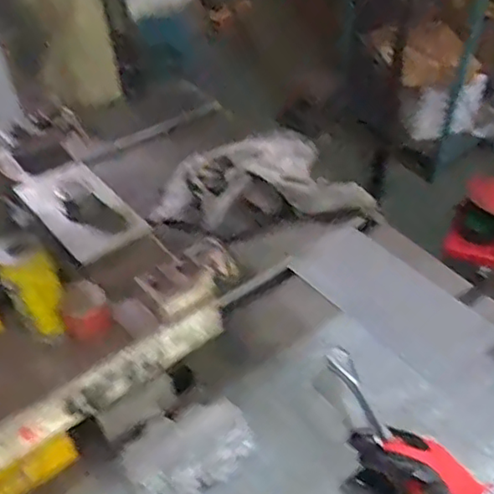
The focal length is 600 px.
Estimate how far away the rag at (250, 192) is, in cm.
86.1
